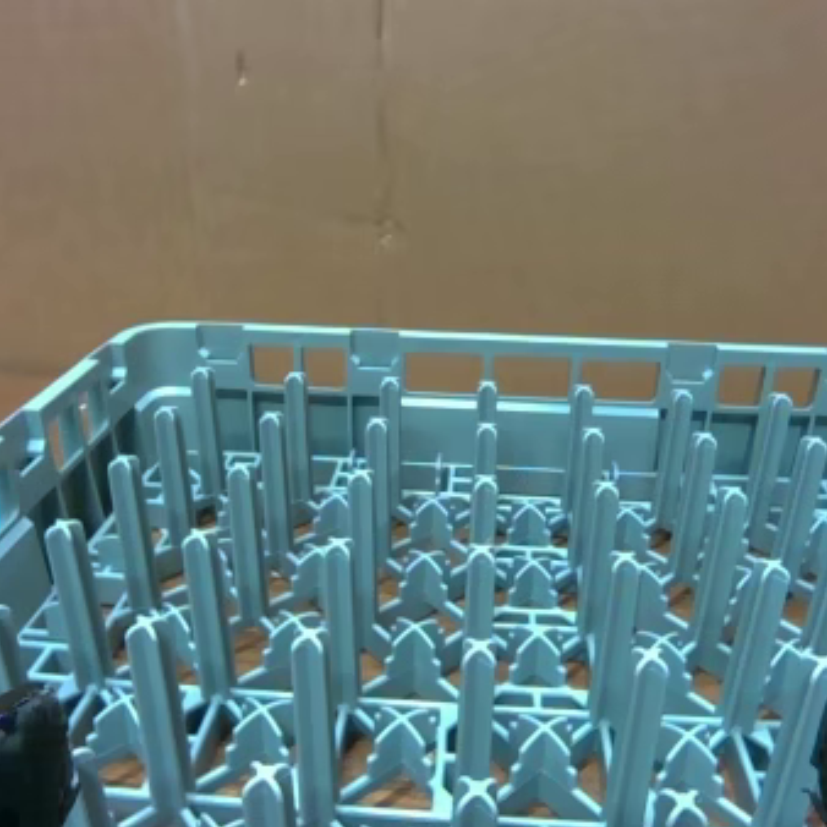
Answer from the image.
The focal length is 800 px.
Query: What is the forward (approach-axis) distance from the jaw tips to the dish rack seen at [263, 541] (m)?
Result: Approx. 0.273 m
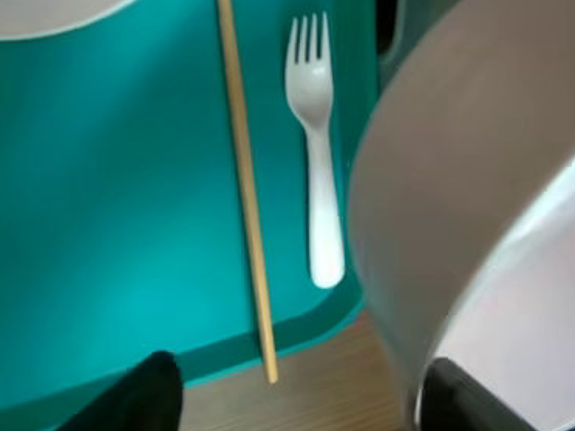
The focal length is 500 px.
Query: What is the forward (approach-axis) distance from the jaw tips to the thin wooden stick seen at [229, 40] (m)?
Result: Approx. 0.167 m
